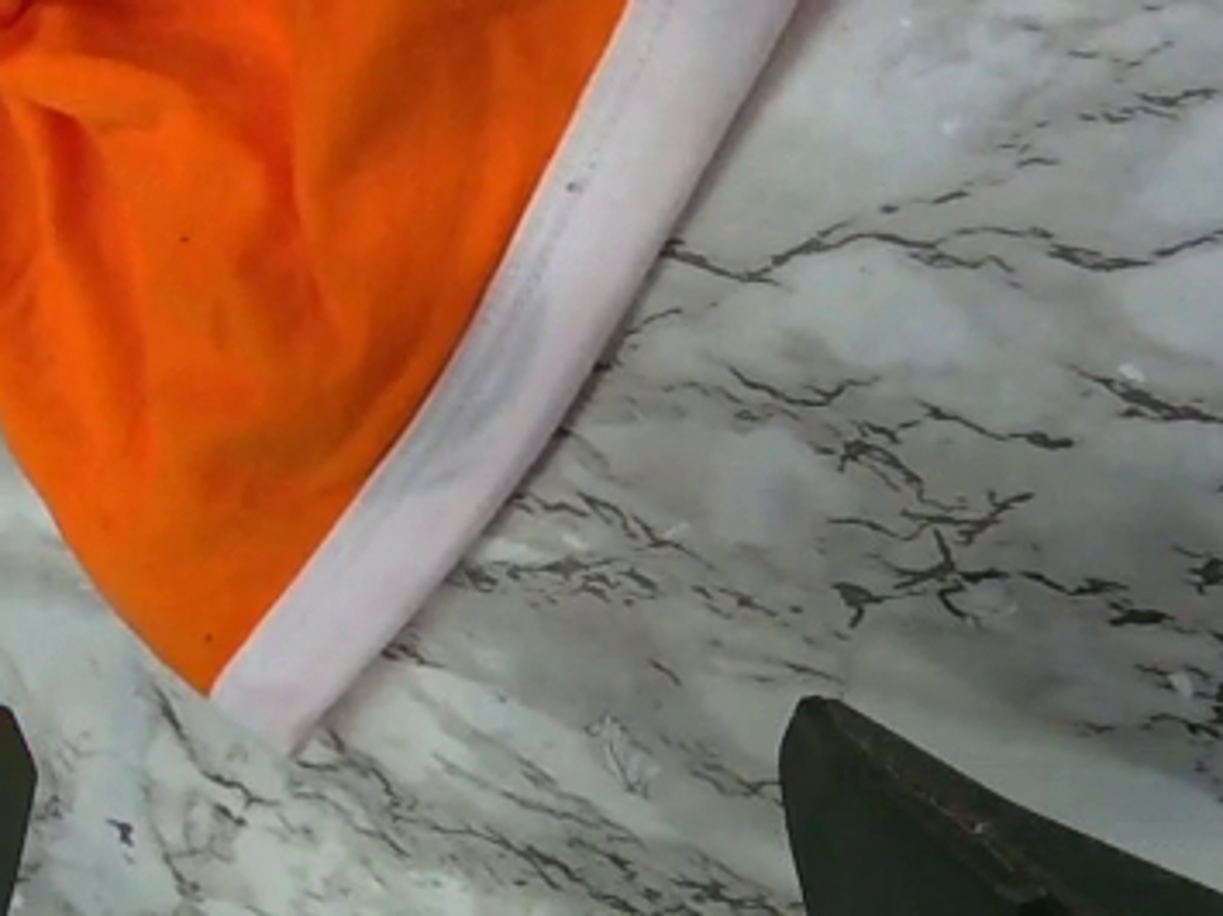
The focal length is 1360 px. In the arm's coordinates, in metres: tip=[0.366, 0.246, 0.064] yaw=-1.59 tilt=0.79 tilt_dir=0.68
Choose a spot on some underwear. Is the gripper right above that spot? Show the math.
Underwear: at (294, 63)
Spot straight below the gripper: (602, 608)
Error right in the picture ≈ -0.036 m
Error up in the picture ≈ 0.072 m
Picture right, in the arm's axes = (cos(yaw), sin(yaw)) = (cos(-1.59), sin(-1.59)) = (-0.019, -1.000)
Picture up, in the arm's axes = (-sin(yaw), cos(yaw)) = (1.000, -0.019)
Move = error right × picture right + error up × picture up = -0.036 × (-0.019, -1.000) + 0.072 × (1.000, -0.019) = (0.073, 0.035) m
Goal = tip + move = (0.366, 0.246) + (0.073, 0.035) = (0.439, 0.281) m
Distance to move = √(0.073² + 0.035²) = 0.081 m
Lined up (within 0.02 m)? 0.081 ≥ 0.02, so no
